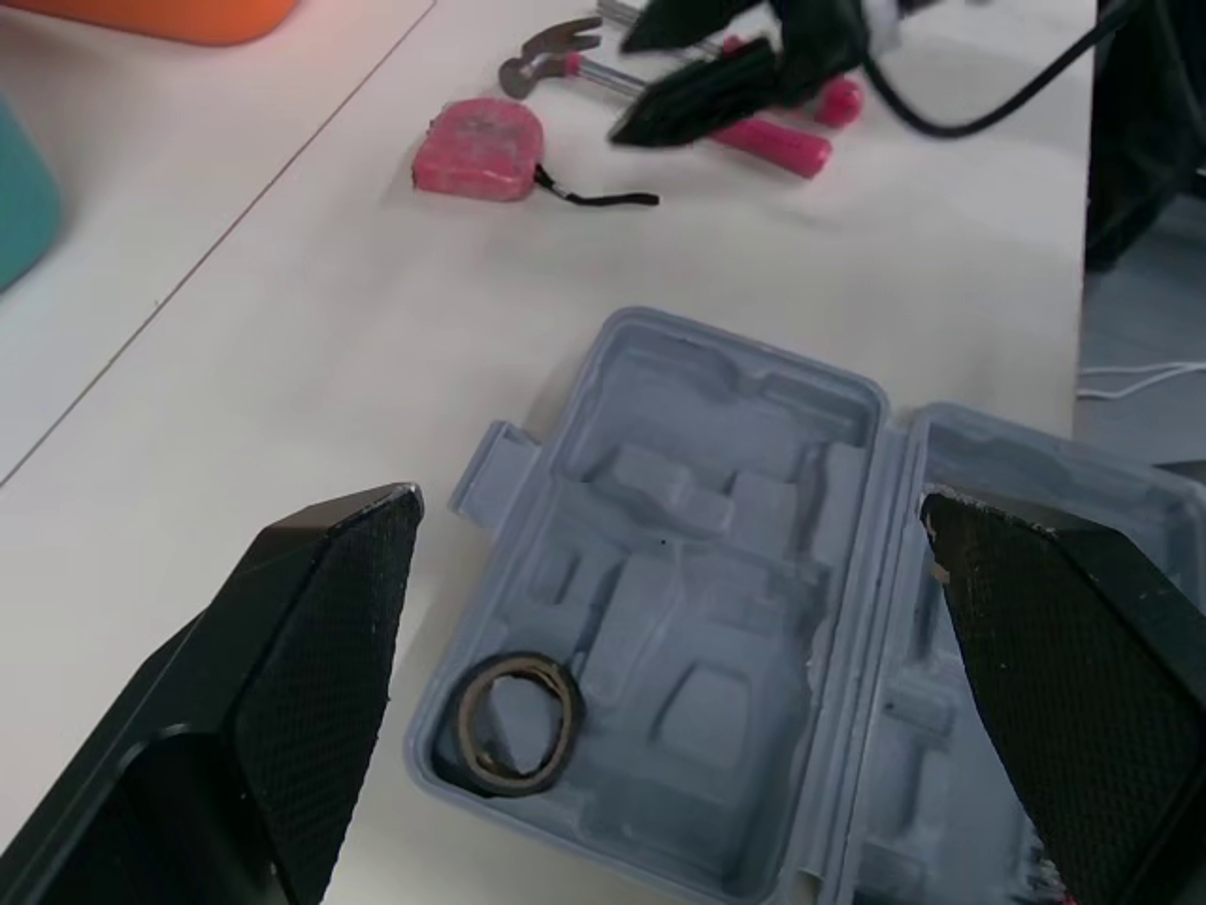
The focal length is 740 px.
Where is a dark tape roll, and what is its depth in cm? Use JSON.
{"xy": [492, 777], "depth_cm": 22.3}
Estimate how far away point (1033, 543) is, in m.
0.077
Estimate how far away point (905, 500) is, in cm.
26.9
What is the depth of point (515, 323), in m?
0.334
